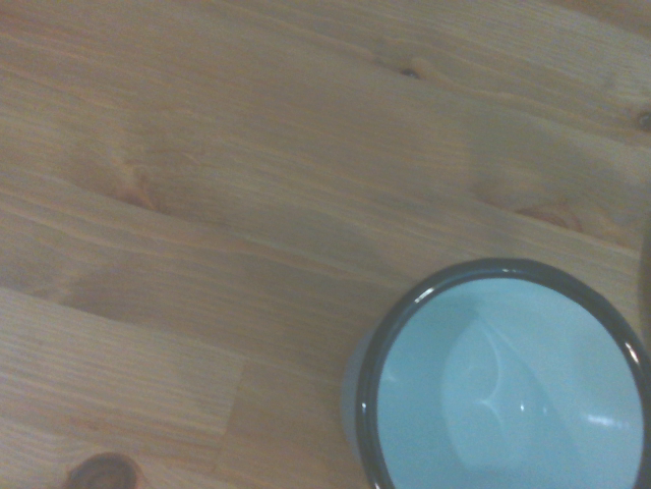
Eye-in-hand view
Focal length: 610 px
From where the picture was taken, pixel x=329, y=464 is about 245 mm away.
The z-distance from the camera to pixel x=123, y=162 is 259 mm.
Measured from the camera, pixel x=158, y=349 is 246 mm away.
The distance from the camera to pixel x=141, y=469 is 237 mm.
In this image, the depth of pixel x=317, y=137 is roughly 269 mm.
Pixel x=203, y=282 is at a depth of 253 mm.
In this image, the depth of pixel x=590, y=243 is roughly 272 mm.
